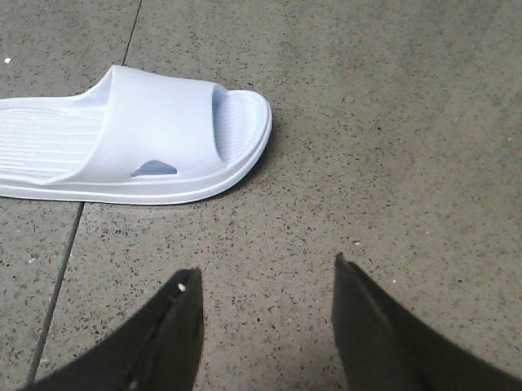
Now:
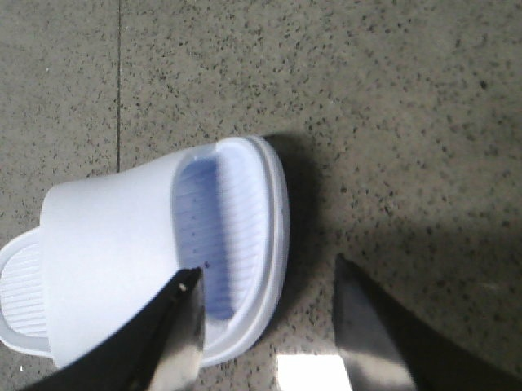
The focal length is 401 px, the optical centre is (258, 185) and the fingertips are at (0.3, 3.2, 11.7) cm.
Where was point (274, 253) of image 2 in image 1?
[255, 153]
